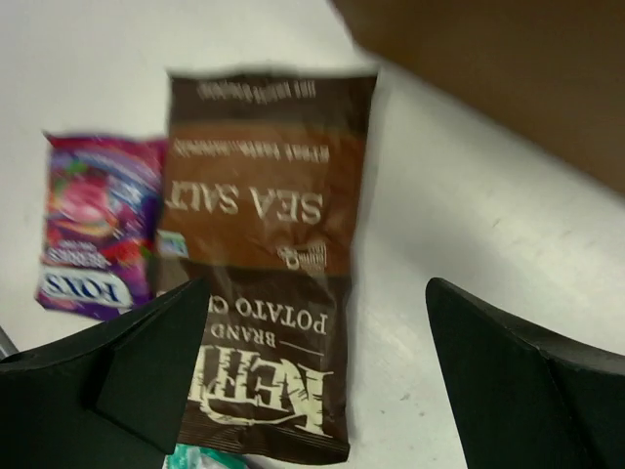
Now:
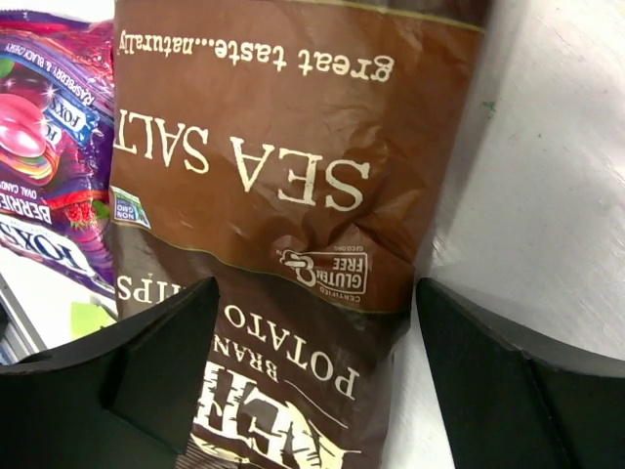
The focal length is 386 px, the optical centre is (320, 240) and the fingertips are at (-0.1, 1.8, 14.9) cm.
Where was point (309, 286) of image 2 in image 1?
[294, 269]
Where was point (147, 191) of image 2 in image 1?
[191, 230]
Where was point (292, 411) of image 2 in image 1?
[285, 365]
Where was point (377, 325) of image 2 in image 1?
[334, 282]
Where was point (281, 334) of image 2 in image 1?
[276, 309]
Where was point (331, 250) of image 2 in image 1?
[306, 244]
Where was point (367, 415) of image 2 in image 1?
[335, 344]
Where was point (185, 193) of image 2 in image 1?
[219, 226]
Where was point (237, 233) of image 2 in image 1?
[254, 242]
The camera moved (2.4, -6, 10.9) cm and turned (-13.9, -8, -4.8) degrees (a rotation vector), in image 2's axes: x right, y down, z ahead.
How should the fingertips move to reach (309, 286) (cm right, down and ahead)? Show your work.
Same point in image 1: (294, 269)
Lens distortion: small
Corrected for the turn = (294, 269) rotated by (13.9, 8, 4.8) degrees = (350, 175)
Disparity in y = 175 - 286 = -111 px
Pixels from centre = 175 - 240 = -65 px
Depth = (focal length × move down - pixels from centre × move ahead) / disparity = (386 × (-6) - (-65) × 10.9) / (-111) = (-2316 - (-708.5)) / (-111) = -1607.5 / (-111) = 14.5 cm
Right of the camera = (x - centre x) × depth / focal length = (309 - 320) × 14.5 / 386 = -0.4 cm
Down from the camera = (y - centre y) × depth / focal length = (286 - 240) × 14.5 / 386 = 1.7 cm
From the fingertips = (right, down, depth) - fingertips = (-0.4, 1.7, 14.5) - (-0.1, 1.8, 14.9) = (-0.3, -0.1, -0.4) cm
Would the fingertips close on that exact spot? yes
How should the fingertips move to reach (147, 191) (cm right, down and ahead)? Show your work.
Same point in image 1: (191, 230)
Lens distortion: small
Corrected for the turn = (191, 230) rotated by (13.9, 8, 4.8) degrees = (250, 127)
Disparity in x = 250 - 147 = 103 px
Pixels from centre = 250 - 320 = -70 px
Depth = (focal length × move right - pixels from centre × move ahead) / disparity = (386 × 2.4 - (-70) × 10.9) / 103 = (926.4 - (-763)) / 103 = 1689.4 / 103 = 16.4 cm
Right of the camera = (x - centre x) × depth / focal length = (147 - 320) × 16.4 / 386 = -7.4 cm
Down from the camera = (y - centre y) × depth / focal length = (191 - 240) × 16.4 / 386 = -2.1 cm
From the fingertips = (right, down, depth) - fingertips = (-7.4, -2.1, 16.4) - (-0.1, 1.8, 14.9) = (-7.3, -3.9, 1.5) cm
Would the fingertips close on that exact spot? no
